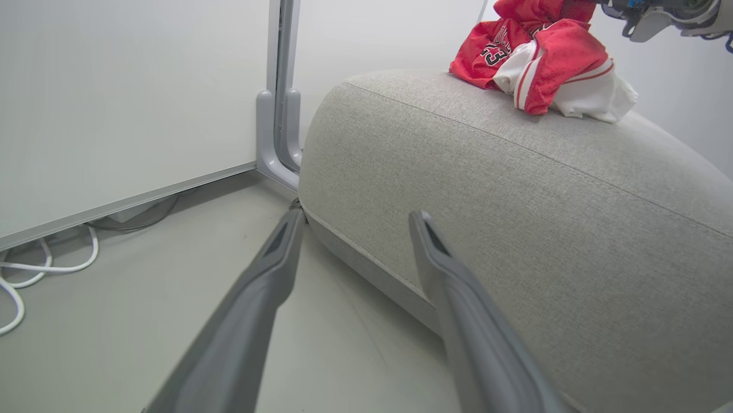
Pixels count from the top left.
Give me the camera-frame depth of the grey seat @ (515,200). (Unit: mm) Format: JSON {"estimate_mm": 266}
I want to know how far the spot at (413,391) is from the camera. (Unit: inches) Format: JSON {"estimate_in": 14.9}
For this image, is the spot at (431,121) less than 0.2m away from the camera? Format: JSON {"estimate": false}
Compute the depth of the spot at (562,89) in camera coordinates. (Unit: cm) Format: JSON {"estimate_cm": 29.4}
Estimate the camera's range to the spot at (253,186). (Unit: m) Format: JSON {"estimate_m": 0.696}
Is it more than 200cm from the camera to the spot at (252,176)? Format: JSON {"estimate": false}
